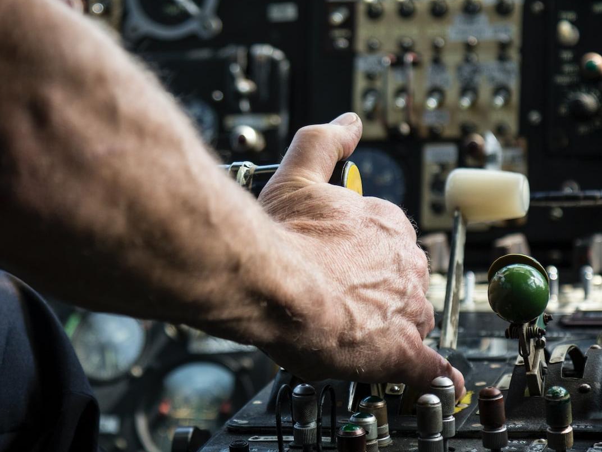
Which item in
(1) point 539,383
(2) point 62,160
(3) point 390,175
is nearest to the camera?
(2) point 62,160

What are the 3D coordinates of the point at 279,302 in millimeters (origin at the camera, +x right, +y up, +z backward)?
(-13, -47, -651)

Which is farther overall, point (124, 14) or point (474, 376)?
point (124, 14)

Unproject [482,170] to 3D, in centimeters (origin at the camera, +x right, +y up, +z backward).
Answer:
(20, 6, -121)

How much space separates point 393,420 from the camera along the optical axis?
86cm

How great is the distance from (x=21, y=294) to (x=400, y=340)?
0.31m

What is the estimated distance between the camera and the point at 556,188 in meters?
2.80

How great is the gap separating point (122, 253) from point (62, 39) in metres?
0.11

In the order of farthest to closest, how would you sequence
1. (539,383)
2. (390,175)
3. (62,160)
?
(390,175) > (539,383) > (62,160)

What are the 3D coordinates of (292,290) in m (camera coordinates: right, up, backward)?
(-0.01, -0.04, -0.66)

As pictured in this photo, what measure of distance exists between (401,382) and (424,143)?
2202 mm

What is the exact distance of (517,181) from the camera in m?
1.17

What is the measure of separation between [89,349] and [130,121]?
263 cm

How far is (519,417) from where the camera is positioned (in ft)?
2.77

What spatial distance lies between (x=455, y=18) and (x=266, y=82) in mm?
558

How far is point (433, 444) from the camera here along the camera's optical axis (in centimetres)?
76

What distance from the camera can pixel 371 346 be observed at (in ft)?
2.51

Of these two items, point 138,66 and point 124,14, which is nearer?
point 138,66

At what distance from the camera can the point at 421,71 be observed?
3.02 meters

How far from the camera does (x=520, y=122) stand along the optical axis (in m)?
2.92

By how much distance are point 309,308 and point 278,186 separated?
0.53 feet

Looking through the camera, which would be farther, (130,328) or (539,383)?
(130,328)

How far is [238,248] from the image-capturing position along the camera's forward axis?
1.95 ft
